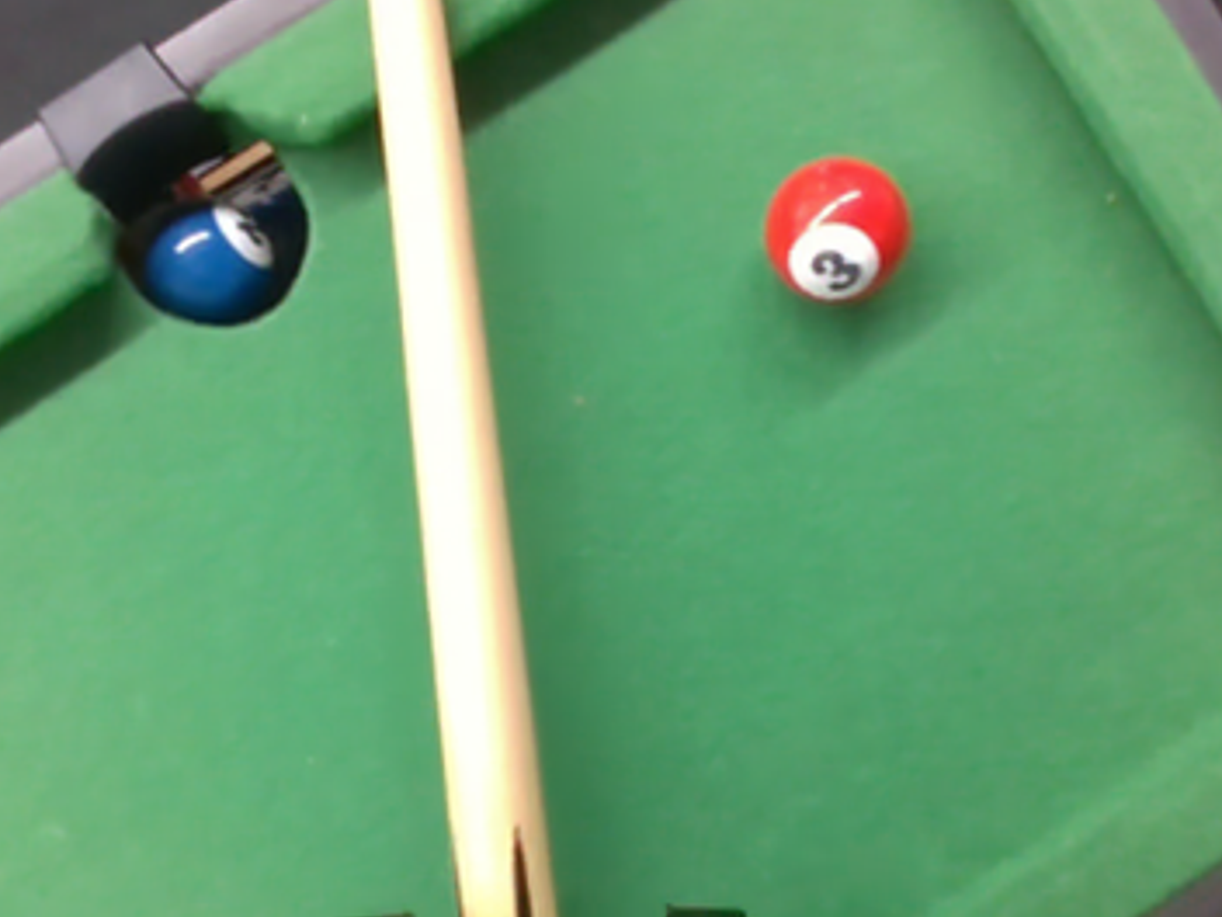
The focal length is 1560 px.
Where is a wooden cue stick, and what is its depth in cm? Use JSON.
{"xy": [456, 411], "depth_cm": 26.1}
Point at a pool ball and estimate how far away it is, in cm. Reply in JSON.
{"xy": [841, 230], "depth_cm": 26.6}
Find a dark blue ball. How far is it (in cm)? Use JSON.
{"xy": [216, 248], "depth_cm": 28.9}
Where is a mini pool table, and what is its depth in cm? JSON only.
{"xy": [1011, 616], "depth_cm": 29.0}
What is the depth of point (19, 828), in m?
0.282
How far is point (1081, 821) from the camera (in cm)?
28.1
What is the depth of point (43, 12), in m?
0.337
